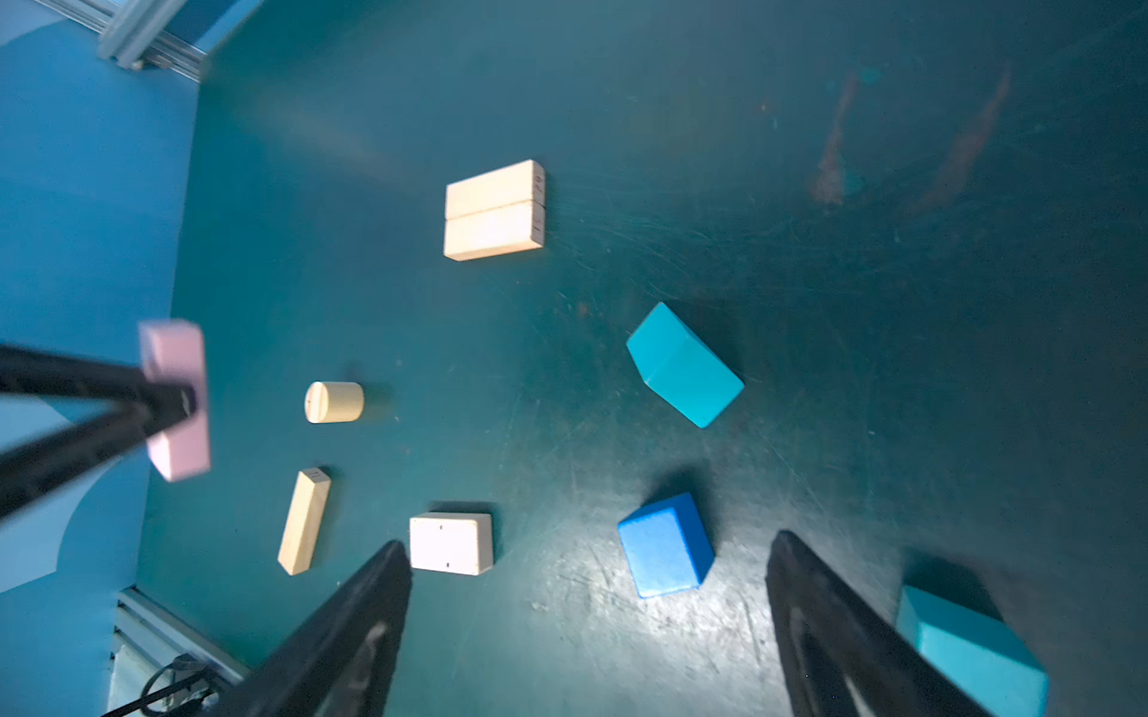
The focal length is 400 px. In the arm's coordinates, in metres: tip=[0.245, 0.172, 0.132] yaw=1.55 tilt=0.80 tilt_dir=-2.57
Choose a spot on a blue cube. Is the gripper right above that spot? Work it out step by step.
Blue cube: pixel (683, 371)
Where the gripper would land: (696, 478)
Error right in the image ≈ 0.002 m
Error up in the image ≈ 0.048 m
Image right, in the arm's axes = (cos(yaw), sin(yaw)) = (cos(1.55), sin(1.55)) = (0.021, 1.000)
Image up, in the arm's axes = (-sin(yaw), cos(yaw)) = (-1.000, 0.021)
Move = error right × image right + error up × image up = 0.002 × (0.021, 1.000) + 0.048 × (-1.000, 0.021) = (-0.048, 0.003) m
New position = tip + move = (0.245, 0.172) + (-0.048, 0.003) = (0.197, 0.175) m
Length of the move = √((-0.048)² + 0.003²) = 0.048 m
Lined up (within 0.02 m)? 0.048 ≥ 0.02, so no
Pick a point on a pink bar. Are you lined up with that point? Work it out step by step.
Pink bar: pixel (173, 359)
Where the gripper would land: (696, 478)
Error right in the image ≈ -0.178 m
Error up in the image ≈ 0.051 m
Image right, in the arm's axes = (cos(yaw), sin(yaw)) = (cos(1.55), sin(1.55)) = (0.021, 1.000)
Image up, in the arm's axes = (-sin(yaw), cos(yaw)) = (-1.000, 0.021)
Move = error right × image right + error up × image up = -0.178 × (0.021, 1.000) + 0.051 × (-1.000, 0.021) = (-0.055, -0.177) m
New position = tip + move = (0.245, 0.172) + (-0.055, -0.177) = (0.190, -0.005) m
Length of the move = √((-0.055)² + (-0.177)²) = 0.185 m
Lined up (within 0.02 m)? 0.185 ≥ 0.02, so no
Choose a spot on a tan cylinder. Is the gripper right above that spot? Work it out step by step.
Tan cylinder: pixel (332, 404)
Where the gripper would land: (696, 478)
Error right in the image ≈ -0.267 m
Error up in the image ≈ 0.034 m
Image right, in the arm's axes = (cos(yaw), sin(yaw)) = (cos(1.55), sin(1.55)) = (0.021, 1.000)
Image up, in the arm's axes = (-sin(yaw), cos(yaw)) = (-1.000, 0.021)
Move = error right × image right + error up × image up = -0.267 × (0.021, 1.000) + 0.034 × (-1.000, 0.021) = (-0.040, -0.266) m
New position = tip + move = (0.245, 0.172) + (-0.040, -0.266) = (0.205, -0.094) m
Length of the move = √((-0.040)² + (-0.266)²) = 0.269 m
Lined up (within 0.02 m)? 0.269 ≥ 0.02, so no
